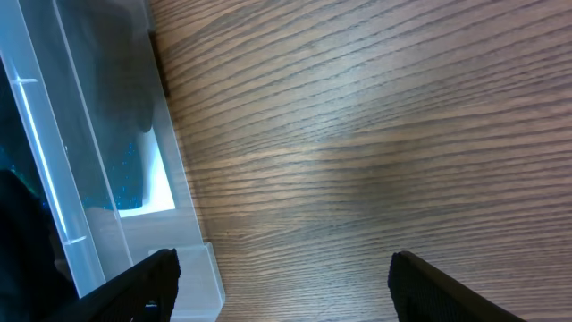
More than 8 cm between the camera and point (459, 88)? Yes.
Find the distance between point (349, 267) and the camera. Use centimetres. 25.3 cm.
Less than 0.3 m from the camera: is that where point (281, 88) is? Yes.
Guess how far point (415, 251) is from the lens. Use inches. 9.3 in.
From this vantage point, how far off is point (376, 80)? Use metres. 0.222 m.
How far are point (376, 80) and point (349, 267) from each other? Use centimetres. 15.9 cm.
